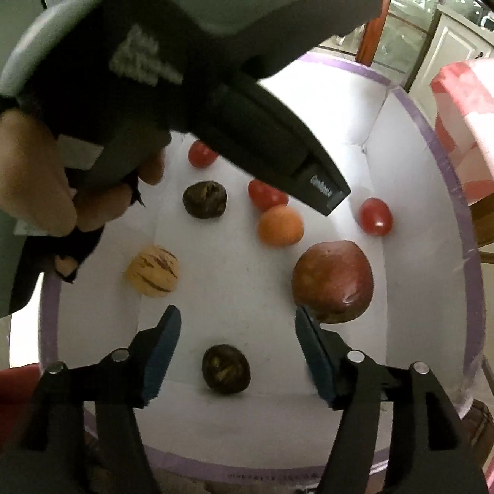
**Question:** width of the striped yellow fruit at [152, 269] (centimeters)? Number only.
**Answer:** 4.1

**Question:** Estimate depth: the dark brown fruit at [225, 368]. I need it in centimeters. Number only.
**Answer:** 15.4

**Question:** Which is farther away in this picture, the big red apple or the striped yellow fruit at [152, 269]?
**Answer:** striped yellow fruit

